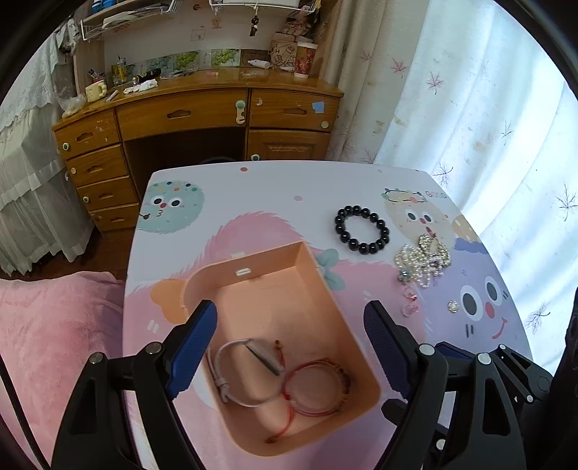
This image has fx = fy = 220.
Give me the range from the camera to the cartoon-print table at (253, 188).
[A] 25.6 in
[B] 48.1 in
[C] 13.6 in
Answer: [C] 13.6 in
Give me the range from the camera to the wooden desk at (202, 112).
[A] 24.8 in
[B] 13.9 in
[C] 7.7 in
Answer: [A] 24.8 in
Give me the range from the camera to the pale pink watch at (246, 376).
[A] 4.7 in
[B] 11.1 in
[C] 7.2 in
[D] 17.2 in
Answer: [C] 7.2 in
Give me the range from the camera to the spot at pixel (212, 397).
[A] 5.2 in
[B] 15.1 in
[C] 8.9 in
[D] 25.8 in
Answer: [A] 5.2 in
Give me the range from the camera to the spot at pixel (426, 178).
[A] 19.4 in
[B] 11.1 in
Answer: [A] 19.4 in
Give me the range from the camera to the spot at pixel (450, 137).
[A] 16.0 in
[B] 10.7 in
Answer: [A] 16.0 in
